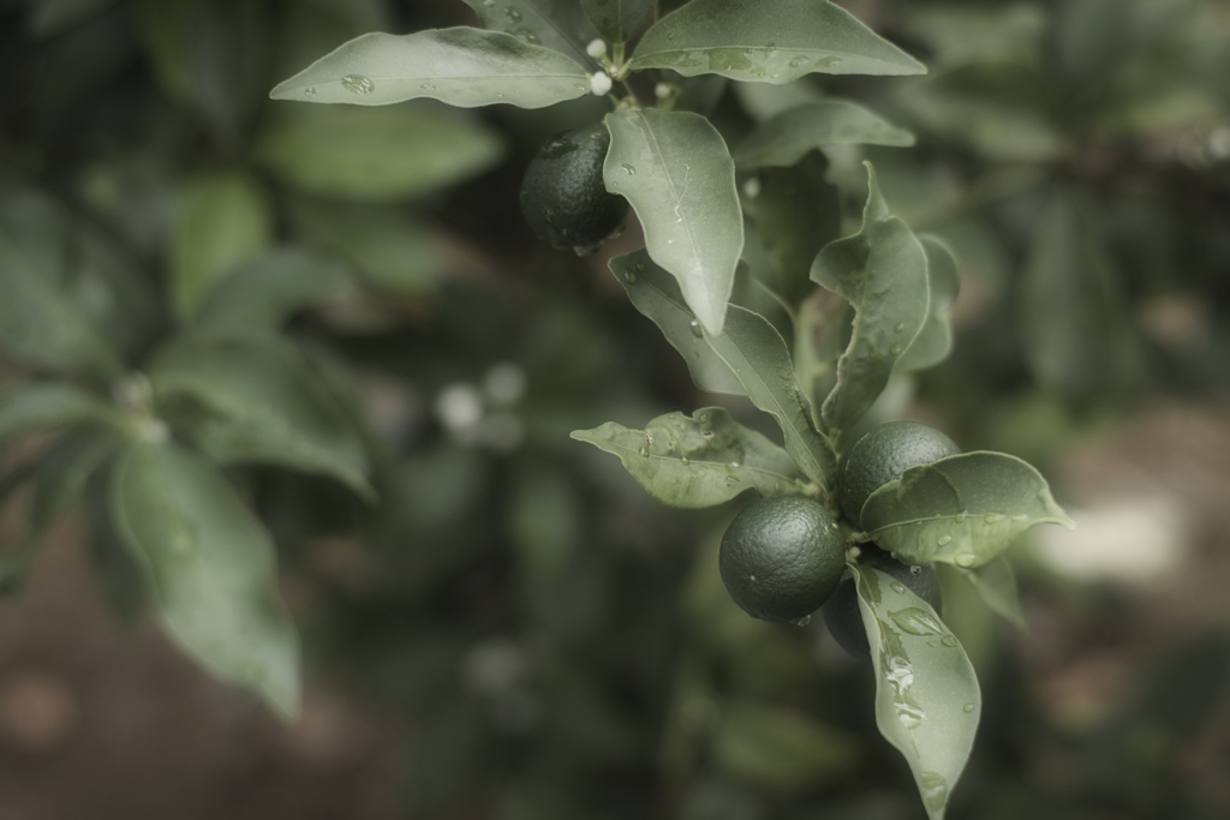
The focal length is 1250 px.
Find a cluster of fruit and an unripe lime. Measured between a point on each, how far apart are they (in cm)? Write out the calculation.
Cluster of fruit: pixel (816, 540), depth ≈ 26.7 cm
Unripe lime: pixel (572, 192), depth ≈ 28.7 cm
Difference in the image plane ≈ 9.4 cm
Depth difference = 28.7 - 26.7 = 2.0 cm
Distance = √(difference in the image plane² + depth difference²) = √(9.4² + 2.0²) = 9.6 cm
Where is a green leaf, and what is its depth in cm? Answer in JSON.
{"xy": [440, 71], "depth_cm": 27.7}
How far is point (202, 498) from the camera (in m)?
0.388
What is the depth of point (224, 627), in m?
0.374
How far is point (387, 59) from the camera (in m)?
0.275
